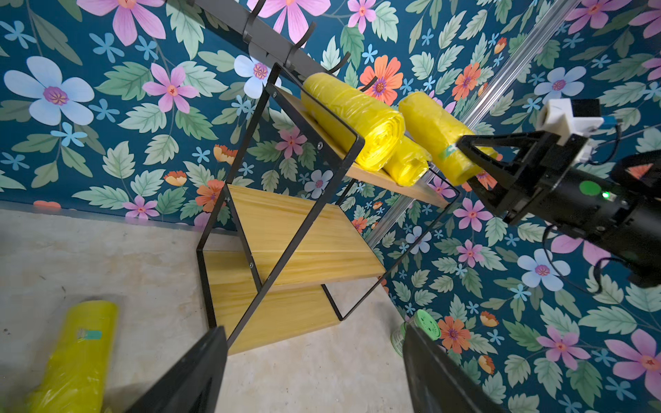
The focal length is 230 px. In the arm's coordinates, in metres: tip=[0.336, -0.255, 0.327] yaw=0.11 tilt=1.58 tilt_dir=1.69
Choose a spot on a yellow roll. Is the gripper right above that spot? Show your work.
Yellow roll: pixel (434, 128)
Going straight down, the gripper lands: below the picture
Offset right in the picture ≈ 0.094 m
Offset up in the picture ≈ 0.224 m
Picture right, in the arm's axes = (cos(yaw), sin(yaw)) = (cos(0.11), sin(0.11)) = (0.994, 0.110)
Picture up, in the arm's axes = (-sin(yaw), cos(yaw)) = (-0.110, 0.994)
Move = offset right * picture right + offset up * picture up = 0.094 * (0.994, 0.110) + 0.224 * (-0.110, 0.994) = (0.069, 0.233) m
Goal = tip + move = (0.336, -0.255) + (0.069, 0.233) = (0.405, -0.022) m
Distance to move = sqrt(0.069^2 + 0.233^2) = 0.243 m
Lined up (within 0.02 m)? 0.243 >= 0.02, so no
